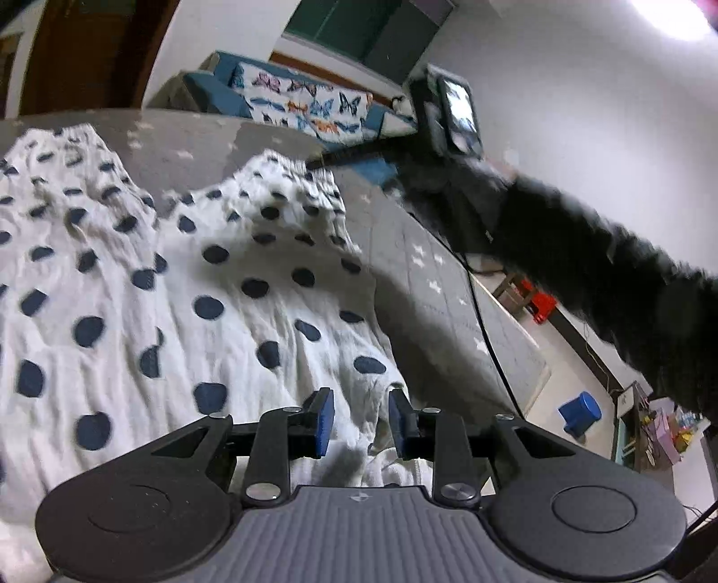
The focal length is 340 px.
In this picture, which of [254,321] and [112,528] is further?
[254,321]

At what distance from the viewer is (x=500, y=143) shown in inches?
105.42

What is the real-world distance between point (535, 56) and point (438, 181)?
3460 millimetres

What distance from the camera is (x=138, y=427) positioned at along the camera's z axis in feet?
0.40

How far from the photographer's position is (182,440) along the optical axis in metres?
0.08

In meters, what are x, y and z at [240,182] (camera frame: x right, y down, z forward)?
(-0.139, -0.155, 0.349)

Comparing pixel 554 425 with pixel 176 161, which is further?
pixel 554 425

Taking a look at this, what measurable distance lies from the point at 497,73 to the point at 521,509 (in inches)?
145.97

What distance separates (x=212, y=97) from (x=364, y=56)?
2450mm

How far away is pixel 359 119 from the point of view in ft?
7.57

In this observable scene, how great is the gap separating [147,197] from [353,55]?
3484 millimetres

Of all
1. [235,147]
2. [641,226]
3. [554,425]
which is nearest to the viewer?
[235,147]

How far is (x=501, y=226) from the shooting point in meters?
0.29

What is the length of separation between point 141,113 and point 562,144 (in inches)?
122.39

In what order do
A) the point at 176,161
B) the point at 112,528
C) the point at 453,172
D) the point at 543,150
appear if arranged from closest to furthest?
the point at 112,528 < the point at 453,172 < the point at 176,161 < the point at 543,150

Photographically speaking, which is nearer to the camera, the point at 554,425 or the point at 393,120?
the point at 554,425

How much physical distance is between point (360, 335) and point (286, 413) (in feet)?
0.49

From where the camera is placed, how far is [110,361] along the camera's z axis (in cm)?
13.4

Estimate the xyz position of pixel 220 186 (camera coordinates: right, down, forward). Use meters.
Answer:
(-0.152, -0.141, 0.320)

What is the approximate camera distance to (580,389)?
2.21 m

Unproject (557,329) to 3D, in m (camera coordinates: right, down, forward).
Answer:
(1.846, 0.131, 2.751)

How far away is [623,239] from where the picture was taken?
0.754 ft

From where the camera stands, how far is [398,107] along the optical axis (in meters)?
2.71
